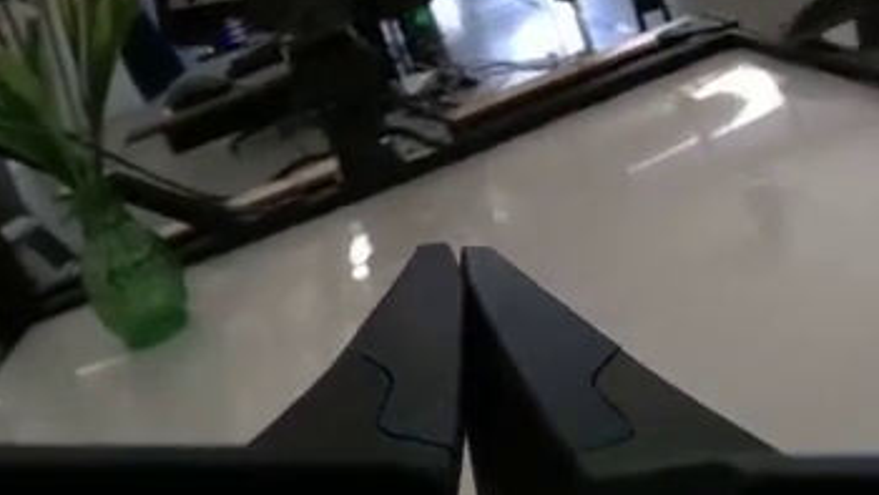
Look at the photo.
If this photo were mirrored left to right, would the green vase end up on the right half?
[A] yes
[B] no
[A]
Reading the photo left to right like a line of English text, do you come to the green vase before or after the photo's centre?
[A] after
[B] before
[B]
